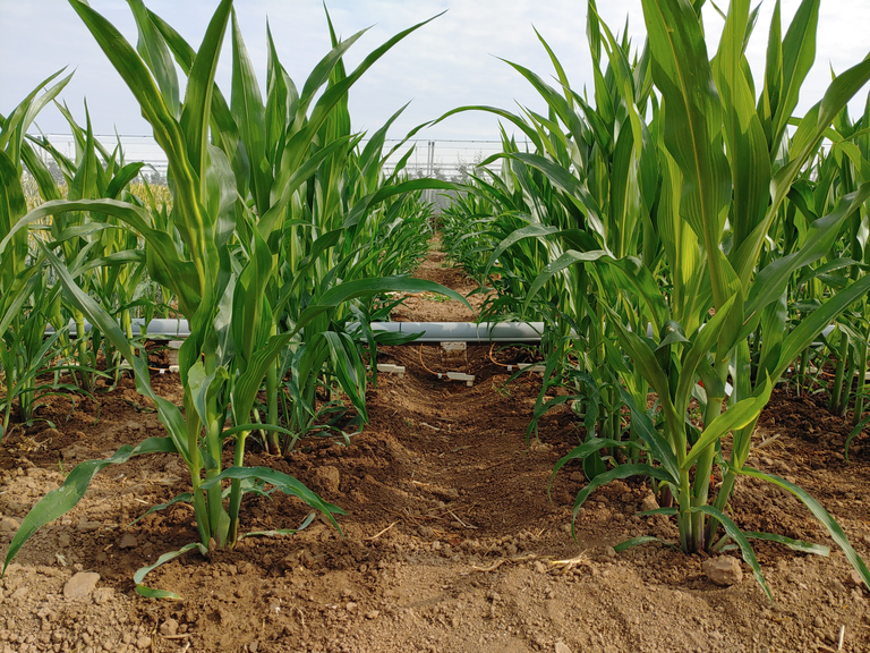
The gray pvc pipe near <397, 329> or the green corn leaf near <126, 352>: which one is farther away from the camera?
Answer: gray pvc pipe
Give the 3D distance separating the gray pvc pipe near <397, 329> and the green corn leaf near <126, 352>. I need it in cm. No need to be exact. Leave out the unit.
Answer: 161
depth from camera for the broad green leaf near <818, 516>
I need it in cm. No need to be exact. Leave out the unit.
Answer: 105
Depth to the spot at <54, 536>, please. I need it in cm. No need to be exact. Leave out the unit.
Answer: 129
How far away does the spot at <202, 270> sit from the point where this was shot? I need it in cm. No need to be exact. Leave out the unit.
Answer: 111
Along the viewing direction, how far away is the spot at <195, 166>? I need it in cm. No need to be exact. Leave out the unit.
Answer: 106
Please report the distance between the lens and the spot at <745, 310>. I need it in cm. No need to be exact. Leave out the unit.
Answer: 104
